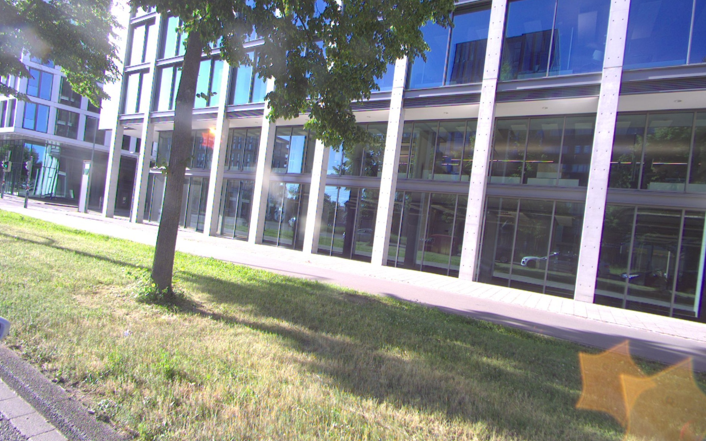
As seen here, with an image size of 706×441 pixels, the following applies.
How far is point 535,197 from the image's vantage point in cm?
1416

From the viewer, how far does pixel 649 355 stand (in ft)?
20.7

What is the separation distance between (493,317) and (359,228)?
36.1ft

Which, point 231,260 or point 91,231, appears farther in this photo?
point 91,231

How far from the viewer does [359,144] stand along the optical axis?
603 centimetres

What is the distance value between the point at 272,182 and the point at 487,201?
12.3 metres

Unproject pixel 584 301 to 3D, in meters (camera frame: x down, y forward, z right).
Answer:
(2.49, 11.54, 7.35)

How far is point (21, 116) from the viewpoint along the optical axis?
1526 inches

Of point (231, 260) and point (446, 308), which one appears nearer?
point (446, 308)

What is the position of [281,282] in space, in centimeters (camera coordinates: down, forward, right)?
(147, 892, -175)

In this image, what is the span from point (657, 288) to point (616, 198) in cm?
1370

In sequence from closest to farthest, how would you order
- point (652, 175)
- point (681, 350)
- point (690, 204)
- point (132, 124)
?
1. point (681, 350)
2. point (690, 204)
3. point (652, 175)
4. point (132, 124)

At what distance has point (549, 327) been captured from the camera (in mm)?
7523

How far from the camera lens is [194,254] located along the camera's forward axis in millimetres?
12808

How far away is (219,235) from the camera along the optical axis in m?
23.7

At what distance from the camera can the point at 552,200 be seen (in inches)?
553

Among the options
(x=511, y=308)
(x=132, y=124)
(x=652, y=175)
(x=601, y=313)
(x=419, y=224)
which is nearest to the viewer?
(x=511, y=308)

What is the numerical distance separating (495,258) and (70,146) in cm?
4739

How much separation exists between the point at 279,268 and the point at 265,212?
27.9 feet

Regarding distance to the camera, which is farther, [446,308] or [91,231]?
[91,231]

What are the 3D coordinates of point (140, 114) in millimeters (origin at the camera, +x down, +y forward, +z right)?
(-7193, 26186, -15082)

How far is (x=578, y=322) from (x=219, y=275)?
8.43m

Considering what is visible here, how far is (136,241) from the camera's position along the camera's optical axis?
14.7 meters
